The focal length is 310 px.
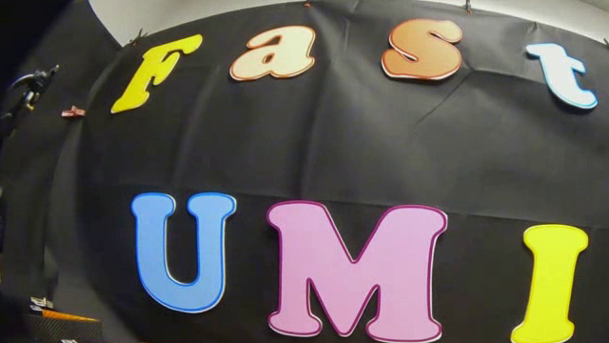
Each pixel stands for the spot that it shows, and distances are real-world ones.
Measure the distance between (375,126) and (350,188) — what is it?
16.3cm

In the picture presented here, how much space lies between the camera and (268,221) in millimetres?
626

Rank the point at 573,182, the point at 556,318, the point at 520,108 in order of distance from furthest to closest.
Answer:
1. the point at 520,108
2. the point at 573,182
3. the point at 556,318

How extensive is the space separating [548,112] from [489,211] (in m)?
0.346

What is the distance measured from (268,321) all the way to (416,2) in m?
1.110

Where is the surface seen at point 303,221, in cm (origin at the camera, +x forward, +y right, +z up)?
(60.0, -0.4, -11.0)

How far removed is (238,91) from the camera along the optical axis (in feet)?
2.481

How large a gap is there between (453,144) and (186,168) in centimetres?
60.4

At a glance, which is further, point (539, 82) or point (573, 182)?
point (539, 82)

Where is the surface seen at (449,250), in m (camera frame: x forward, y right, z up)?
(0.498, 0.265, -0.164)

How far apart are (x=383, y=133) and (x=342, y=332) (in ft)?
1.538

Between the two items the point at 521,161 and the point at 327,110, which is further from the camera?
the point at 327,110

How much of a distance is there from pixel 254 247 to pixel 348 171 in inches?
10.35

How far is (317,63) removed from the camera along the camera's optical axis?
2.497 feet

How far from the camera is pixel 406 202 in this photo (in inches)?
21.78

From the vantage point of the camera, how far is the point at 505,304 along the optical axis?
0.429 meters

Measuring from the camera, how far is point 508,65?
638 mm

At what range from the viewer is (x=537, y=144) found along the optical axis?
1.724 ft

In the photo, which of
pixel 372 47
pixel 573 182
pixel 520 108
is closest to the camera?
pixel 573 182

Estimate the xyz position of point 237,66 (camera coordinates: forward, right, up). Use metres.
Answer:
(0.803, -0.213, 0.332)

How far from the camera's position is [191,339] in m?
0.642

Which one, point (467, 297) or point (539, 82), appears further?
point (539, 82)

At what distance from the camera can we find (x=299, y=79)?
0.751m
